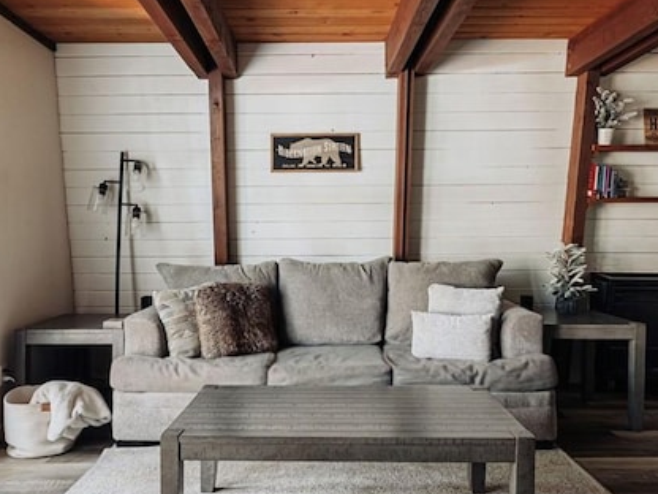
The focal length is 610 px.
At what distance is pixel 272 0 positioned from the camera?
3.28 m

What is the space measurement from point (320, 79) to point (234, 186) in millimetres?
895

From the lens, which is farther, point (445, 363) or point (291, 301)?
point (291, 301)

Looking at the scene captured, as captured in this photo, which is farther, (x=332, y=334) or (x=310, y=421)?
(x=332, y=334)

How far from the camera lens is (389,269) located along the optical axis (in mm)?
3826

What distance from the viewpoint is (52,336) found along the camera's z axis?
3.43m

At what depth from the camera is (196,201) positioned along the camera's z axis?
13.6 feet

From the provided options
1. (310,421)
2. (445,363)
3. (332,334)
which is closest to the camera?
(310,421)

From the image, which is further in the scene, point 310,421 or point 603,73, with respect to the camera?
point 603,73

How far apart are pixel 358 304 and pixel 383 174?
922mm

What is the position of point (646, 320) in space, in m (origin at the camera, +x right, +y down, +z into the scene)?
(2.10, 0.49, 3.94)

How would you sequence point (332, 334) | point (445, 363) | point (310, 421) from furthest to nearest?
point (332, 334)
point (445, 363)
point (310, 421)

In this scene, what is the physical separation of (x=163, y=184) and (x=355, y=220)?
4.25 feet

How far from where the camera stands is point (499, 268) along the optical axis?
382 centimetres

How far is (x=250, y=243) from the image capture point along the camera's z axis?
13.6 feet

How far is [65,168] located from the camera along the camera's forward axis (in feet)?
13.5

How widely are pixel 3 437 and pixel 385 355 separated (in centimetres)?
206

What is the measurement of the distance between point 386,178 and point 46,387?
91.7 inches

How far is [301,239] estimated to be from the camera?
4.15 m

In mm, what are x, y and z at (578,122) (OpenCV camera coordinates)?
(1613, -802, 3874)

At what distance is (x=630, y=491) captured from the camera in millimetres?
2542

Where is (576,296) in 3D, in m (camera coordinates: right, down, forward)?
(1.58, 0.32, 3.83)

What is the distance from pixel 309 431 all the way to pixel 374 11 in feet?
7.83
